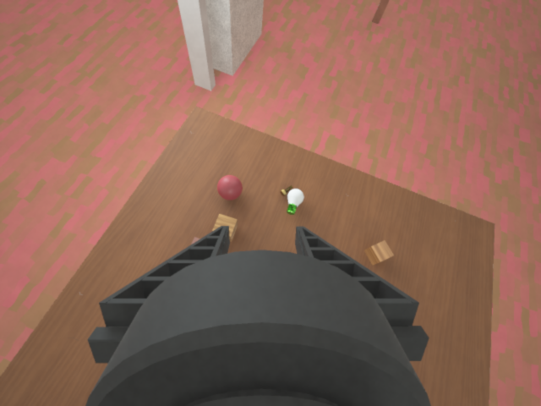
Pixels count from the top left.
the bulb seen at x=294, y=200 depth from viewpoint	0.42 metres.
the block seen at x=226, y=222 camera range	0.38 metres.
nearest pick (the spot at x=194, y=68, the ball seen at x=229, y=187)	The ball seen at x=229, y=187.
farther of the spot at x=114, y=13 and the spot at x=536, y=310	The spot at x=114, y=13.
